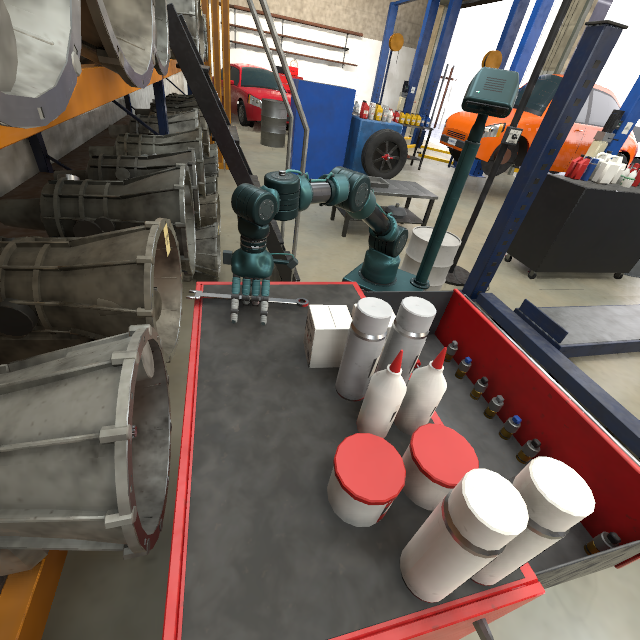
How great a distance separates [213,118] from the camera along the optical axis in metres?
1.839

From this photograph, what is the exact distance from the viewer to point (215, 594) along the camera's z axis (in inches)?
15.26

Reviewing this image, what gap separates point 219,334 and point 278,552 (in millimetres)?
455

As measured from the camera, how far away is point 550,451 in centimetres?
81.4

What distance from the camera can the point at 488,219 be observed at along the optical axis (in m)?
5.341

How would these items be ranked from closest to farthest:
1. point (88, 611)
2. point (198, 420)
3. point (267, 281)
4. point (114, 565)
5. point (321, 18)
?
point (198, 420) → point (267, 281) → point (88, 611) → point (114, 565) → point (321, 18)

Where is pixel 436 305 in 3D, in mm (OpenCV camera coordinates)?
(412, -51, 1160)

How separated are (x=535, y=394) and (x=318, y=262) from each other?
2.593 metres

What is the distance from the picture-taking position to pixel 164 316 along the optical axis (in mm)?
1197

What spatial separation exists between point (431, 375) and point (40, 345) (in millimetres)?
1044

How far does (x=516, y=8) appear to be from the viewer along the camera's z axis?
6896mm

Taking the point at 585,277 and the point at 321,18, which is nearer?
the point at 585,277

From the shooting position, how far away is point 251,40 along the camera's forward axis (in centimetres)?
1209.3

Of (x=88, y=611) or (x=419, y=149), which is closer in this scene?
(x=88, y=611)

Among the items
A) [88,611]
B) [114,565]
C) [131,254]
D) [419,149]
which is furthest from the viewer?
[419,149]

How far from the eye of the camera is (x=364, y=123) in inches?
190.91

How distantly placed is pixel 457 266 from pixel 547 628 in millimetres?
3022

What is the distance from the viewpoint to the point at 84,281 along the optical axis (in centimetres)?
85.1

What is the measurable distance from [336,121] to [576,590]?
549.5cm

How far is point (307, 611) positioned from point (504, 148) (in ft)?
10.894

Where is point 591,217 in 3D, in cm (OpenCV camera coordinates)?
(271.8, -102.6, 328.0)

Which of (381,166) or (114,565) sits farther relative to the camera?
(381,166)

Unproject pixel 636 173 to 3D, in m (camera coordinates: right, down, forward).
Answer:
(3.356, -1.553, 3.474)
